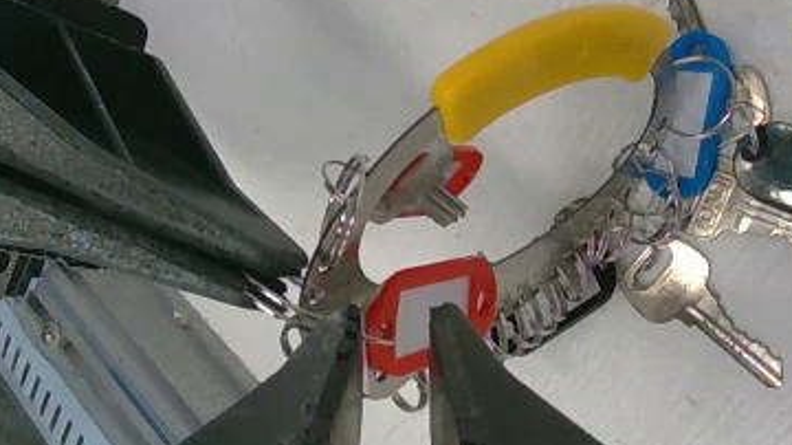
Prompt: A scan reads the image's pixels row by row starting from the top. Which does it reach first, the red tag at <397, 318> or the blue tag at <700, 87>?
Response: the blue tag

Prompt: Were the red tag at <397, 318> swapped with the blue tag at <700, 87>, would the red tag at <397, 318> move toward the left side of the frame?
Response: no

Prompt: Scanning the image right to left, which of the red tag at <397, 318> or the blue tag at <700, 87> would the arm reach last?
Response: the red tag

